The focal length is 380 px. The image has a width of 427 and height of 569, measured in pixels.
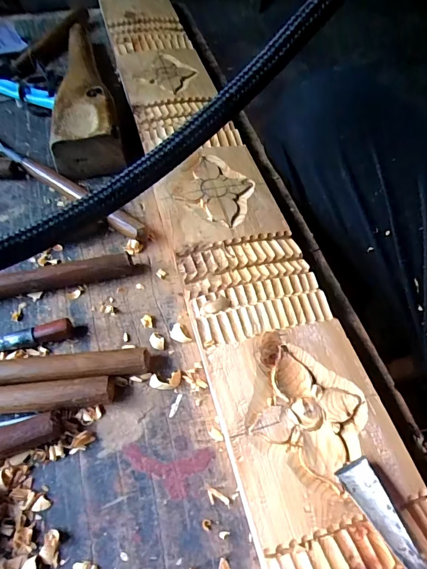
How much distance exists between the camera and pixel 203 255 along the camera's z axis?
0.966ft

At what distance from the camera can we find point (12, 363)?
257mm

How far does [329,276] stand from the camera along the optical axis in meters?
0.323

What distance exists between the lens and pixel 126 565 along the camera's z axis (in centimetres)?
20.9

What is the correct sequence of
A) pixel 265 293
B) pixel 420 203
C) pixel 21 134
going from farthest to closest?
pixel 21 134
pixel 420 203
pixel 265 293

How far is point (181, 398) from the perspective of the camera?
259 mm

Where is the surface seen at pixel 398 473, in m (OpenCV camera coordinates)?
(0.105, 0.107, 0.214)

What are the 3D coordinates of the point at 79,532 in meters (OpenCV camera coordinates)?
(-0.077, 0.143, 0.216)

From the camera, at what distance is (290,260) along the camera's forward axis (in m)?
0.299

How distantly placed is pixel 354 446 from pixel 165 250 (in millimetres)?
206

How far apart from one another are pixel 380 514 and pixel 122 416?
6.30 inches

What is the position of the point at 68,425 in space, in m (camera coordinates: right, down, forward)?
(-0.094, 0.091, 0.243)

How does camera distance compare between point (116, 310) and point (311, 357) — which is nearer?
point (311, 357)

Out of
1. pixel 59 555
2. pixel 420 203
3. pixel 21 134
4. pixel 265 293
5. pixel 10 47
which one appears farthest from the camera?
pixel 10 47

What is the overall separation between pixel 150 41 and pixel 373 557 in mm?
559

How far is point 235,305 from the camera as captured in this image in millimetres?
270

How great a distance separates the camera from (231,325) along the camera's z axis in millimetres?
263

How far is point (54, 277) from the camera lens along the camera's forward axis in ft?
0.961

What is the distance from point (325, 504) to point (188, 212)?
0.227m

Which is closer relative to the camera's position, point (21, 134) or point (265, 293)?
point (265, 293)

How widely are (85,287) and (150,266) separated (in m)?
0.055

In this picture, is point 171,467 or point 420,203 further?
point 420,203

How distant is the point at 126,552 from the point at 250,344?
0.138 metres
